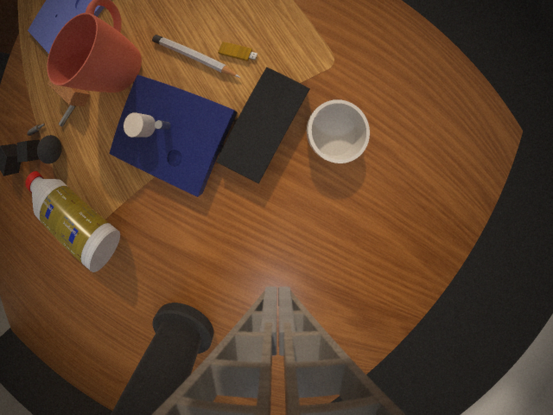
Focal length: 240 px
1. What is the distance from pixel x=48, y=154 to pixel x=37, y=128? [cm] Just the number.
8.4
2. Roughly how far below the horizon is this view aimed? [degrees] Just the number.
75
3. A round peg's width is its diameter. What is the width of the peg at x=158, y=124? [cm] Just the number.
0.8
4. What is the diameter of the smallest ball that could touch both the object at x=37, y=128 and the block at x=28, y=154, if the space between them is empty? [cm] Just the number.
0.9
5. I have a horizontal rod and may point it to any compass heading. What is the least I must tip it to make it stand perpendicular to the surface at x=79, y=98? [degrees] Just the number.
1
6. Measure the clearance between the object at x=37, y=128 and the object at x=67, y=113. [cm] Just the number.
4.2
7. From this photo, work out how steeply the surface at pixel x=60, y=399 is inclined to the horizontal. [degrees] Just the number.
90
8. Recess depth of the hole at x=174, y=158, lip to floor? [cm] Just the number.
0.4
